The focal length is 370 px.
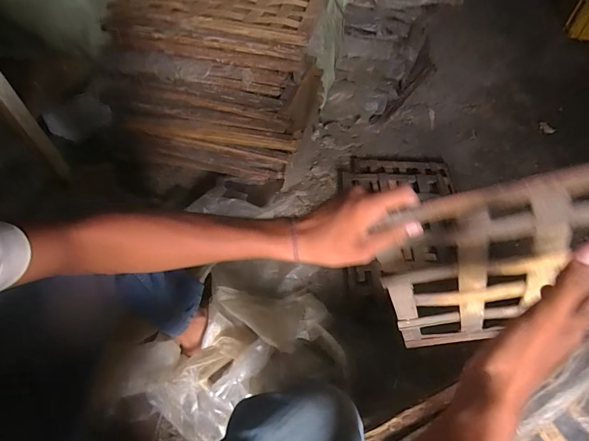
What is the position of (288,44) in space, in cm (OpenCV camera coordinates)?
(-1.5, -43.2, 90.2)

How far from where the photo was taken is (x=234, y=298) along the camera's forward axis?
883 millimetres

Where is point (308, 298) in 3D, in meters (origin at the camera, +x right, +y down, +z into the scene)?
(0.034, 0.204, 0.953)

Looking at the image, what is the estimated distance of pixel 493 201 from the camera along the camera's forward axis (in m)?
0.359

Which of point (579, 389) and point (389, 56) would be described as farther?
point (389, 56)

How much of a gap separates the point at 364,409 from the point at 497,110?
1317mm

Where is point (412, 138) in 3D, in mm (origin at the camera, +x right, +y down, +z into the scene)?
(436, -305, 1371)

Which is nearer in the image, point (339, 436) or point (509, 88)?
point (339, 436)

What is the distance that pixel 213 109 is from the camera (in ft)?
3.317

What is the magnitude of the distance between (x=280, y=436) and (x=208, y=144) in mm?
895

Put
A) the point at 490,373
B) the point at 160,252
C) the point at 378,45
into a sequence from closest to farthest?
the point at 490,373 < the point at 160,252 < the point at 378,45

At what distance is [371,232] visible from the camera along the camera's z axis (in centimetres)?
38.3

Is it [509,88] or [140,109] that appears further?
[509,88]

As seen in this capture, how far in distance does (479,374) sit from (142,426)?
0.772m

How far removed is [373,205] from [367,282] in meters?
0.674

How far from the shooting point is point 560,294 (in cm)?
26.8

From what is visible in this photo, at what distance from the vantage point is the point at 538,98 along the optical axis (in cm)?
158.3

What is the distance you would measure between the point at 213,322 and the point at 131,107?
66.2 cm

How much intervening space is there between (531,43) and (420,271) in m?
1.915

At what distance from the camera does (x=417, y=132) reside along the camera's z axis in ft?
4.562

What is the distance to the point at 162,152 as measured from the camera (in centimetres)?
117.7

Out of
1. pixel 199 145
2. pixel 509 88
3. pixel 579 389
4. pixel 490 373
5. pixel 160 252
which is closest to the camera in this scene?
pixel 490 373

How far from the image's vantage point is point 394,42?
3.958 ft
